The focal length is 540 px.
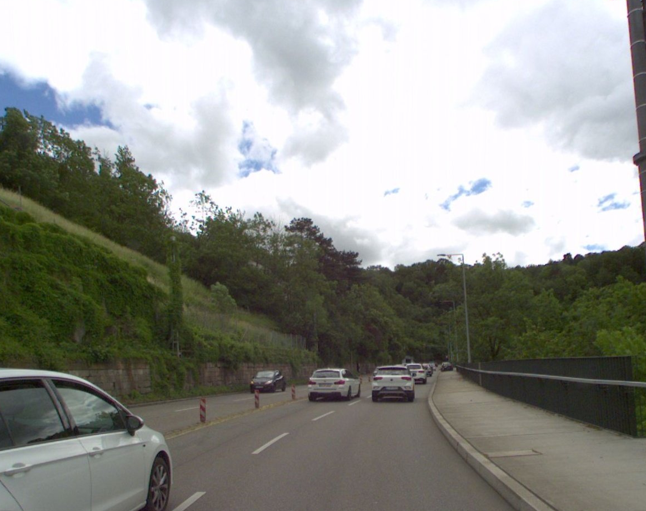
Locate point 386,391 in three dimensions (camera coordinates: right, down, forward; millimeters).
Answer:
(2594, 5467, 21532)

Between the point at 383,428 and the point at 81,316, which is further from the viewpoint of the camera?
the point at 81,316

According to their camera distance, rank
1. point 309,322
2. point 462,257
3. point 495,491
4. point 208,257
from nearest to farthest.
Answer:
point 495,491 → point 462,257 → point 309,322 → point 208,257

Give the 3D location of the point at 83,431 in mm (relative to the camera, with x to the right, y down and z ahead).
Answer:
(-1903, 1352, 4055)

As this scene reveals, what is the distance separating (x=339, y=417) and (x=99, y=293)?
15.3 meters

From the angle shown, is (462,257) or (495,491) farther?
(462,257)

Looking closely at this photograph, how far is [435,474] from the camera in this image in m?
7.09

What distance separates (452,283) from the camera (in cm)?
4595

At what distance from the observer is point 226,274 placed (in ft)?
214

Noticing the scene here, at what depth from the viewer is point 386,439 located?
10.6 m

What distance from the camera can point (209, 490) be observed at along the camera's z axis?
6.29 metres

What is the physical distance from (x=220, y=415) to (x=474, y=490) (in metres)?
12.3

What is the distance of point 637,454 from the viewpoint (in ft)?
22.1

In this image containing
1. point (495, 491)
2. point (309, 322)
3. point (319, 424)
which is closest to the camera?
point (495, 491)

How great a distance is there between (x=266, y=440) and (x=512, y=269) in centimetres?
3674

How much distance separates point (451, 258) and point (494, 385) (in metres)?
28.0

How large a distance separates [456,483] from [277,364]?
129 ft

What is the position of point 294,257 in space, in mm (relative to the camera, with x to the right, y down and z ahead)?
(-3491, 413, 65462)

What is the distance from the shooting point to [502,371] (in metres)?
18.9

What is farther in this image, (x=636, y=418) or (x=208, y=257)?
(x=208, y=257)

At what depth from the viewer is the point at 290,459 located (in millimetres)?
8514

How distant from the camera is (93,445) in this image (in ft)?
13.3

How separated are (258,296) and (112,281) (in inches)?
1799
